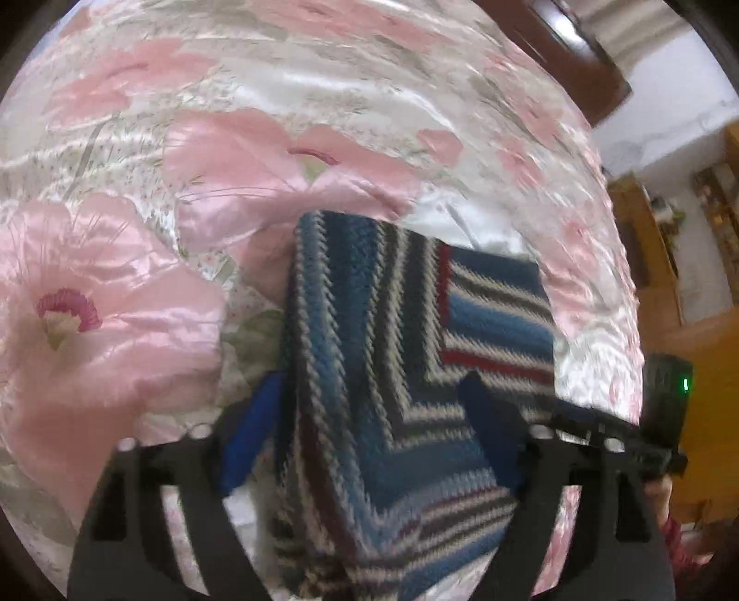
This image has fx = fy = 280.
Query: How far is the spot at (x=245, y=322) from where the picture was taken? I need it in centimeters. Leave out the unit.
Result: 15.7
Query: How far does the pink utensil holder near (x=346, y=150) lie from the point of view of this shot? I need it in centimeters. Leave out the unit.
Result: No pink utensil holder visible.
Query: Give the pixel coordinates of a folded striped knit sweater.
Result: (x=407, y=352)
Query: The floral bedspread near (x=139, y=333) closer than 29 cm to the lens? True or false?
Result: True.
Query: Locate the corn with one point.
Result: Can't see any corn.
